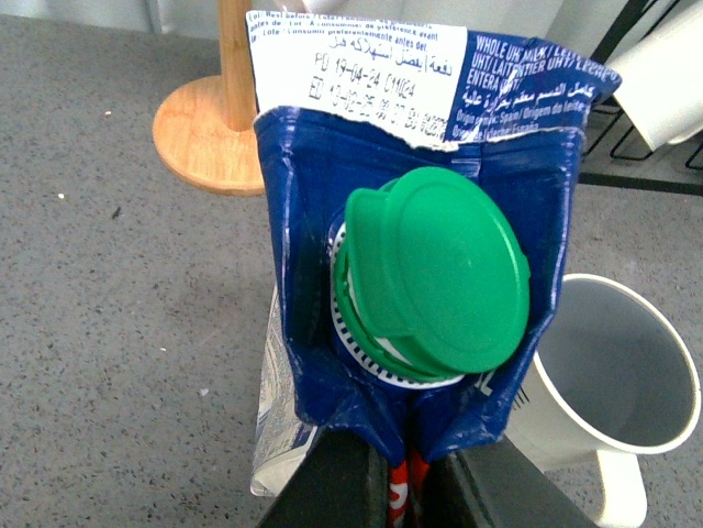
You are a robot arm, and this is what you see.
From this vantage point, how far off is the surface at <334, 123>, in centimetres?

Roughly 7.5 centimetres.

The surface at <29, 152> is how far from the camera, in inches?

Estimated at 12.3 inches.

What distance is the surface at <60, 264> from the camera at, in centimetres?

Roughly 27.1 centimetres from the viewpoint.

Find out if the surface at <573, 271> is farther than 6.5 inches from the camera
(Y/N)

Y

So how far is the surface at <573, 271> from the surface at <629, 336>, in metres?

About 0.135 metres.

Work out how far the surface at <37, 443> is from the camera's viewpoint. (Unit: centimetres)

Depth: 21.6 centimetres.

